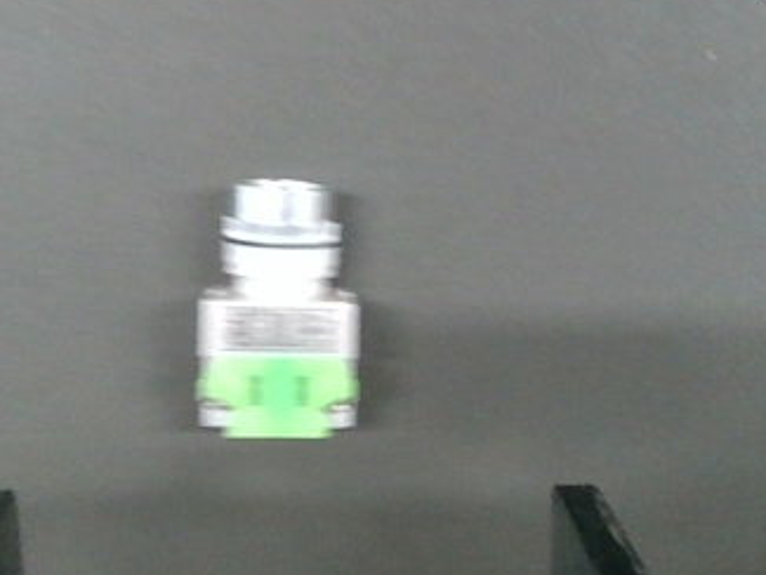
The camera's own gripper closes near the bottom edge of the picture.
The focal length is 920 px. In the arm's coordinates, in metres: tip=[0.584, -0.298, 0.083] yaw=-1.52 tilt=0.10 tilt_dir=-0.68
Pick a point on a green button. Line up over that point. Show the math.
Green button: pixel (279, 338)
Where the gripper would land: (289, 444)
Offset right in the picture: about -0.002 m
Offset up in the picture: about 0.028 m
Picture right, in the arm's axes = (cos(yaw), sin(yaw)) = (cos(-1.52), sin(-1.52)) = (0.051, -0.999)
Picture up, in the arm's axes = (-sin(yaw), cos(yaw)) = (0.999, 0.051)
Move = offset right * picture right + offset up * picture up = -0.002 * (0.051, -0.999) + 0.028 * (0.999, 0.051) = (0.028, 0.003) m
Target = tip + move = (0.584, -0.298) + (0.028, 0.003) = (0.612, -0.295) m
Length of the move = sqrt(0.028^2 + 0.003^2) = 0.028 m
Lined up already (within 0.02 m)? 0.028 >= 0.02, so no
